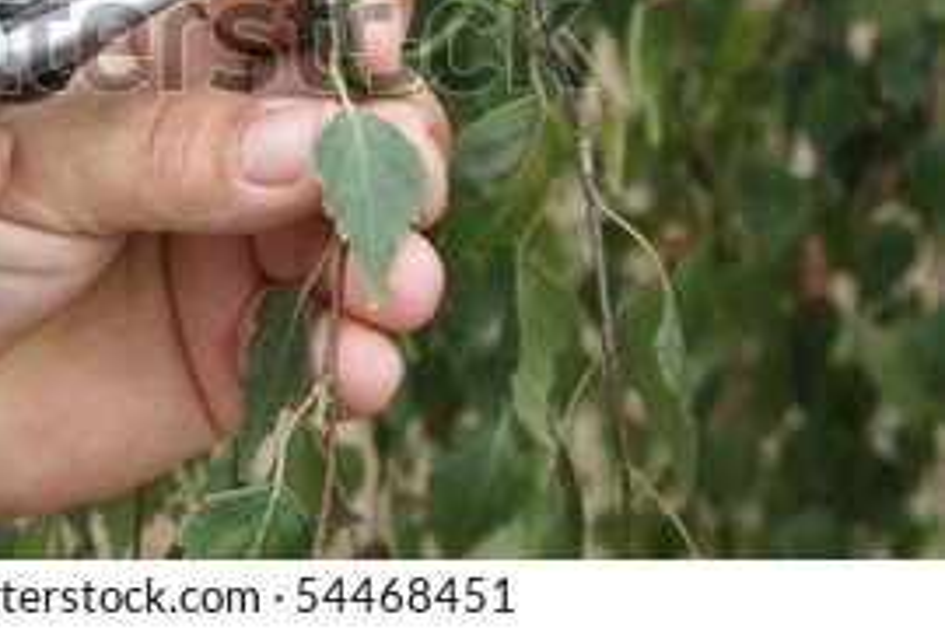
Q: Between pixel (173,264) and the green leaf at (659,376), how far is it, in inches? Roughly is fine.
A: Somewhere around 5 inches.
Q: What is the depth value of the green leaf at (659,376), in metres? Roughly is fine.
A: Its depth is about 0.66 metres.
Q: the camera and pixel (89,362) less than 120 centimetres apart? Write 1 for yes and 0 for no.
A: 1
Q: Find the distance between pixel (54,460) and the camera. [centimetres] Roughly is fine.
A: 74 centimetres or so.
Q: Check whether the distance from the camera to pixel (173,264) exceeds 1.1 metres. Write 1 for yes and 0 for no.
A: 0
